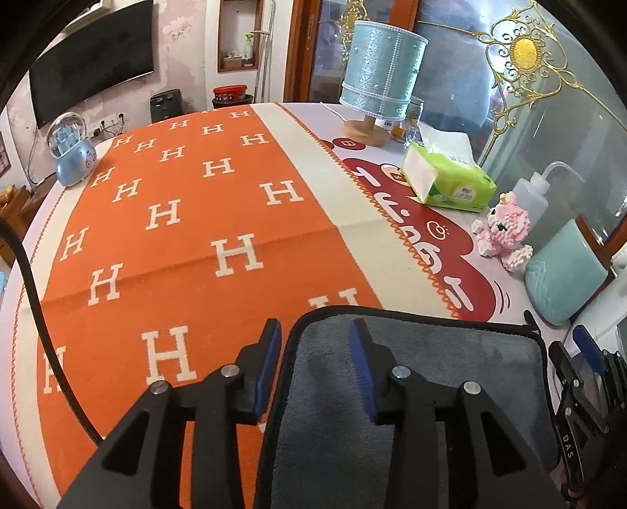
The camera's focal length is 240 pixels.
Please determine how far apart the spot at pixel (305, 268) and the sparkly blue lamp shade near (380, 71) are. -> approximately 35.5 centimeters
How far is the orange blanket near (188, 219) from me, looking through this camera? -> approximately 24.3 centimeters
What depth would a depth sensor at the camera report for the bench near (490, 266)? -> approximately 26.0 centimeters
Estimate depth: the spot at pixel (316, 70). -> approximately 95.5 centimeters
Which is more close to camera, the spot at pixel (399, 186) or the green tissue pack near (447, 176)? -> the green tissue pack near (447, 176)
